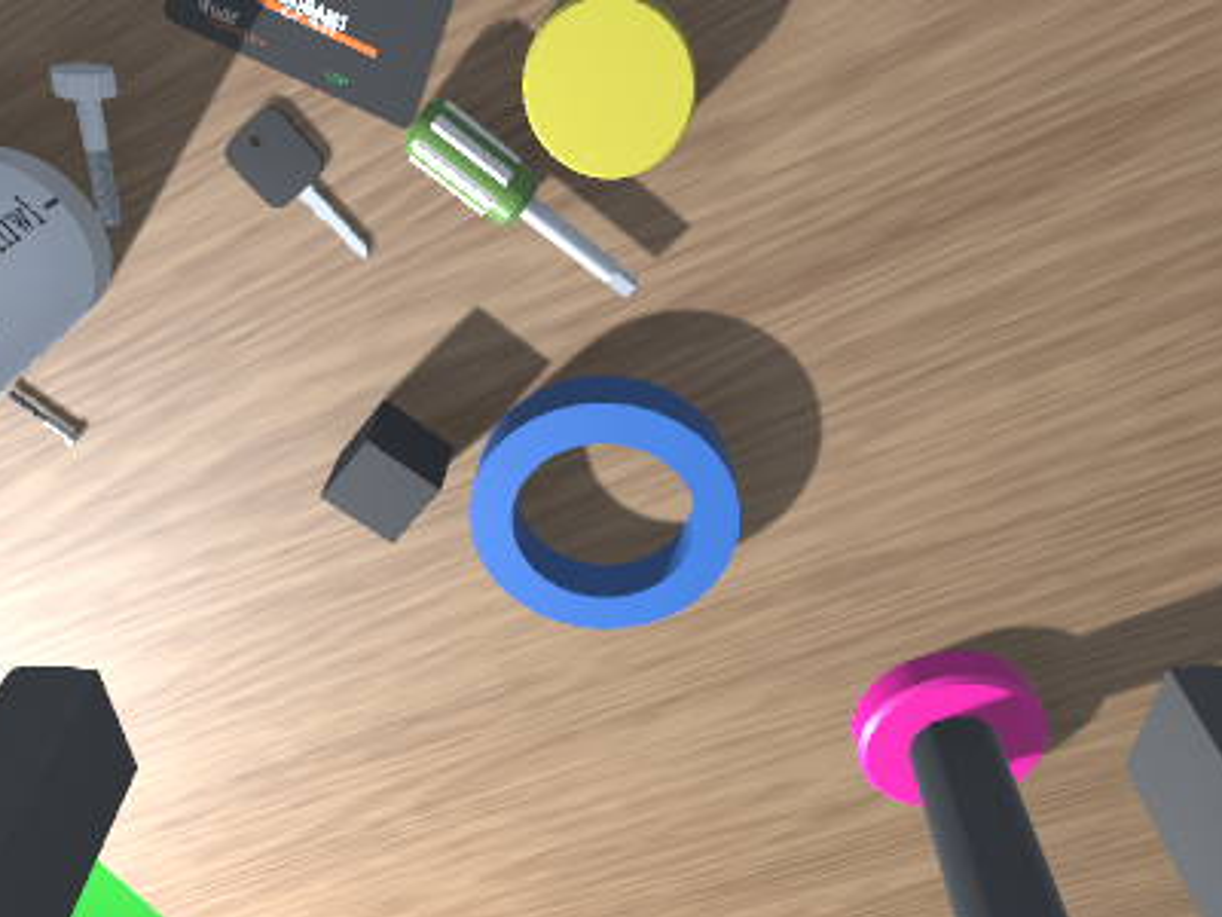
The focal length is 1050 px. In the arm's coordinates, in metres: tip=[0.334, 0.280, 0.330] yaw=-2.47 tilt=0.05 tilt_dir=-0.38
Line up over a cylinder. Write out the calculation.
Cylinder: at (609, 84)
Where the gripper would land: (633, 68)
Offset right in the image: about -0.007 m
Offset up in the image: about -0.004 m
Image right, in the arm's axes = (cos(yaw), sin(yaw)) = (cos(-2.47), sin(-2.47)) = (-0.783, -0.622)
Image up, in the arm's axes = (-sin(yaw), cos(yaw)) = (0.622, -0.783)
Move = offset right * image right + offset up * image up = -0.007 * (-0.783, -0.622) + (-0.004) * (0.622, -0.783) = (0.003, 0.007) m
Target = tip + move = (0.334, 0.280) + (0.003, 0.007) = (0.337, 0.287) m
Distance to move = sqrt(0.003^2 + 0.007^2) = 0.008 m
Lined up already (within 0.02 m)? 0.008 < 0.02, so yes
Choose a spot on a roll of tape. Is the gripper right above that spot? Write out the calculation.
Roll of tape: at (588, 582)
Where the gripper would land: (633, 68)
Offset right in the image: about -0.017 m
Offset up in the image: about -0.210 m
Image right, in the arm's axes = (cos(yaw), sin(yaw)) = (cos(-2.47), sin(-2.47)) = (-0.783, -0.622)
Image up, in the arm's axes = (-sin(yaw), cos(yaw)) = (0.622, -0.783)
Move = offset right * image right + offset up * image up = -0.017 * (-0.783, -0.622) + (-0.210) * (0.622, -0.783) = (-0.117, 0.175) m
Target = tip + move = (0.334, 0.280) + (-0.117, 0.175) = (0.217, 0.455) m
Distance to move = sqrt((-0.117)^2 + 0.175^2) = 0.211 m
Lined up (within 0.02 m)? 0.211 >= 0.02, so no
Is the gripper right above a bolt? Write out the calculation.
Bolt: at (93, 129)
Where the gripper would land: (633, 68)
Offset right in the image: about -0.183 m
Offset up in the image: about -0.021 m
Image right, in the arm's axes = (cos(yaw), sin(yaw)) = (cos(-2.47), sin(-2.47)) = (-0.783, -0.622)
Image up, in the arm's axes = (-sin(yaw), cos(yaw)) = (0.622, -0.783)
Move = offset right * image right + offset up * image up = -0.183 * (-0.783, -0.622) + (-0.021) * (0.622, -0.783) = (0.130, 0.130) m
Target = tip + move = (0.334, 0.280) + (0.130, 0.130) = (0.464, 0.410) m
Distance to move = sqrt(0.130^2 + 0.130^2) = 0.184 m
Lined up (within 0.02 m)? 0.184 >= 0.02, so no
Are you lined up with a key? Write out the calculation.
Key: at (285, 169)
Where the gripper would land: (633, 68)
Offset right in the image: about -0.122 m
Offset up in the image: about -0.037 m
Image right, in the arm's axes = (cos(yaw), sin(yaw)) = (cos(-2.47), sin(-2.47)) = (-0.783, -0.622)
Image up, in the arm's axes = (-sin(yaw), cos(yaw)) = (0.622, -0.783)
Move = offset right * image right + offset up * image up = -0.122 * (-0.783, -0.622) + (-0.037) * (0.622, -0.783) = (0.073, 0.105) m
Target = tip + move = (0.334, 0.280) + (0.073, 0.105) = (0.407, 0.385) m
Distance to move = sqrt(0.073^2 + 0.105^2) = 0.128 m
Lined up (within 0.02 m)? 0.128 >= 0.02, so no
